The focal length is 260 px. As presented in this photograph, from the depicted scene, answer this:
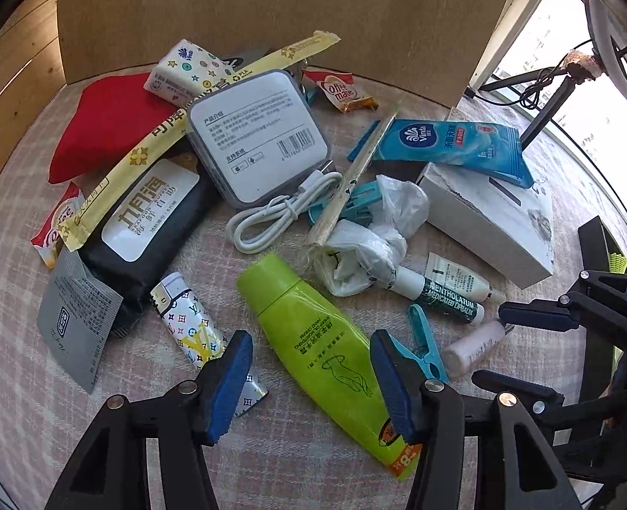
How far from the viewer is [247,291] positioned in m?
0.12

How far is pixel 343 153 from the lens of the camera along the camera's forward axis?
0.18 meters

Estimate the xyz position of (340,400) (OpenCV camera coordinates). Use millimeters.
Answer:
(13, 71, 113)

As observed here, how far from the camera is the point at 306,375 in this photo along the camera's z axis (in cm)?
11.3

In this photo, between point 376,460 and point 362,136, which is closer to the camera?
point 376,460

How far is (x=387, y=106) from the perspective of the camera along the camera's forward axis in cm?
21.7

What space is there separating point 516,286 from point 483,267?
0.03 metres

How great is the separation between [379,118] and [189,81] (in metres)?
0.16

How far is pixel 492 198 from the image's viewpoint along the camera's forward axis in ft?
0.46

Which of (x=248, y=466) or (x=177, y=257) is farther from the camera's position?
(x=177, y=257)

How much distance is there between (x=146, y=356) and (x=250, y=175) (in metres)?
0.12

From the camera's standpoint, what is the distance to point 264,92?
12.7cm

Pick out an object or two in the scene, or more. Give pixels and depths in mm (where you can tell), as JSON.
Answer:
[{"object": "black container", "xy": [593, 250]}, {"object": "green tube", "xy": [316, 339], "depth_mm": 117}, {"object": "patterned lighter", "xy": [197, 331], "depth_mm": 117}]

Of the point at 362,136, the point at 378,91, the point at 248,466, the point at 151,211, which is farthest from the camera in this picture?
the point at 378,91

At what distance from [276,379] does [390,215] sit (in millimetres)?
103

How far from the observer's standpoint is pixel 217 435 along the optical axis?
61mm

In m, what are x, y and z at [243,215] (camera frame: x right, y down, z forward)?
(-0.038, -0.022, 0.137)

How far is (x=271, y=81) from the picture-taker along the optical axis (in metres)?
0.13
